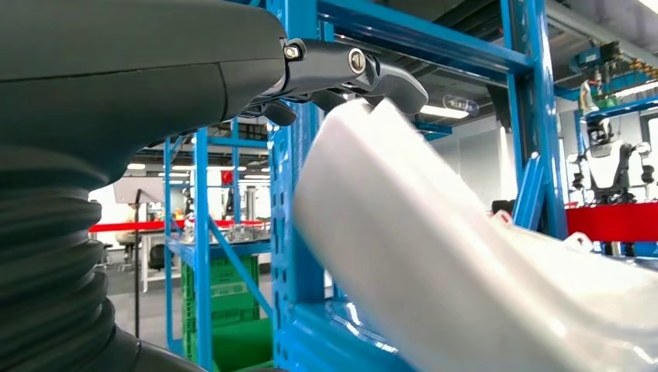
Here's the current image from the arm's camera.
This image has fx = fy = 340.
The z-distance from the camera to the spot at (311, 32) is 25.8 cm.
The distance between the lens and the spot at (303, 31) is 25.6 cm.
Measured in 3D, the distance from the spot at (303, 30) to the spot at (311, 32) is 0.7 cm.
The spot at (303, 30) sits 25.5 cm from the camera.
